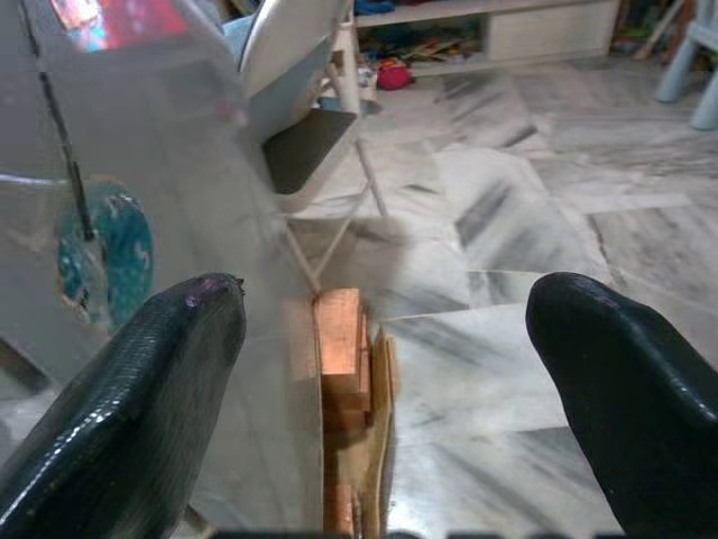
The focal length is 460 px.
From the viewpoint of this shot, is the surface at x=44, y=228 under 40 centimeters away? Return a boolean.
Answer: true
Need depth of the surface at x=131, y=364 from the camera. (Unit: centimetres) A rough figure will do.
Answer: 6 centimeters, roughly.
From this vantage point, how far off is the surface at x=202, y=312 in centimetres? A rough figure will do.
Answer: Maybe 8 centimeters.
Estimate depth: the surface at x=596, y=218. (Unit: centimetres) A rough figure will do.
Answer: Around 131 centimeters.
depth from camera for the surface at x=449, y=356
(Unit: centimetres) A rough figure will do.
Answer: About 102 centimeters from the camera.
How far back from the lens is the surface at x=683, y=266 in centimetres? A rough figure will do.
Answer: Depth: 114 centimeters.
